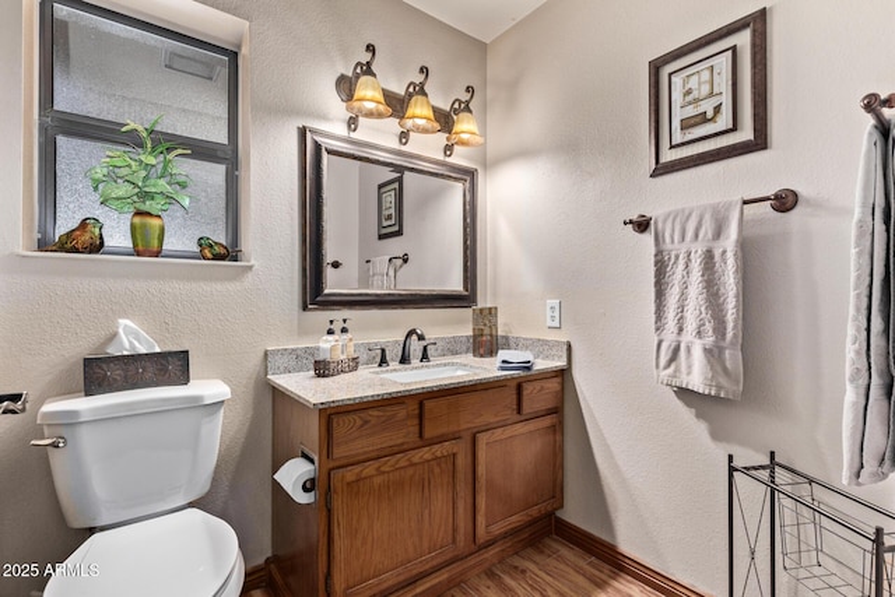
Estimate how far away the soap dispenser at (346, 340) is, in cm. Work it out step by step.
Edges: (345, 317), (348, 358)
Real span ≈ 17.5 cm
Span in pixels = √((348 − 345)² + (358 − 317)²) = 41 px
Focal length ≈ 440 px
Distance from the camera = focal length × real span ÷ span in pixels = 440 × 17.5 ÷ 41 = 187.8 cm
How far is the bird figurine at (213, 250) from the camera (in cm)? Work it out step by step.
Edges: (198, 250), (230, 250)
Real span ≈ 12.2 cm
Span in pixels = 230 − 198 = 32 px
Distance from the camera = focal length × real span ÷ span in pixels = 440 × 12.2 ÷ 32 = 167.8 cm
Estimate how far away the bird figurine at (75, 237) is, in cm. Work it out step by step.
Edges: (43, 248), (101, 251)
Real span ≈ 19.2 cm
Span in pixels = √((101 − 43)² + (251 − 248)²) = 58 px
Distance from the camera = focal length × real span ÷ span in pixels = 440 × 19.2 ÷ 58 = 145.7 cm
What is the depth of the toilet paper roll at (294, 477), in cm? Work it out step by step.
Edges: (298, 456), (298, 504)
Real span ≈ 15.2 cm
Span in pixels = 504 − 456 = 48 px
Distance from the camera = focal length × real span ÷ span in pixels = 440 × 15.2 ÷ 48 = 139.3 cm
